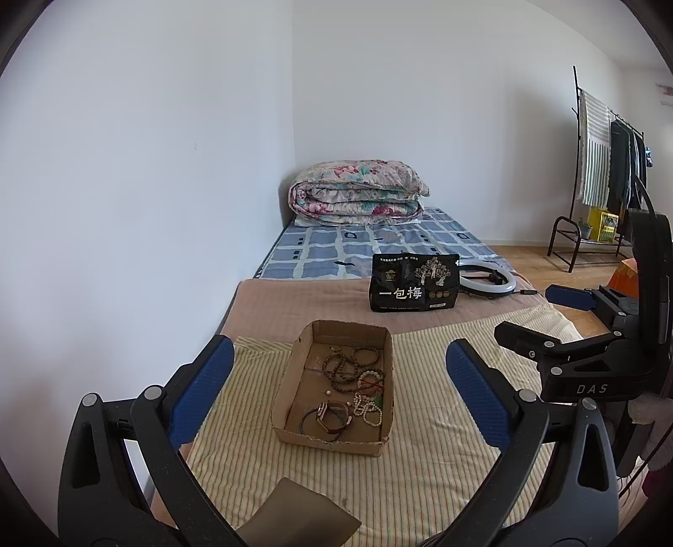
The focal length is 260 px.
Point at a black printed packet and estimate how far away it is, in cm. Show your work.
Pixel: (407, 282)
Endpoints: (414, 253), (414, 311)
Size in pixels = 311 - 253 = 58 px
Physical size ~ 14.8 cm
Distance = focal length * physical size / size in pixels = 260 * 14.8 / 58 = 66.3 cm
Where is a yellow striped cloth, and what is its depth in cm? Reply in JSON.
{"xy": [239, 470], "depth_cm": 27.9}
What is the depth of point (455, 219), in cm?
183.9
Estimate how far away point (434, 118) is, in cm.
151.5
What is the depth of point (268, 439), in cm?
33.6
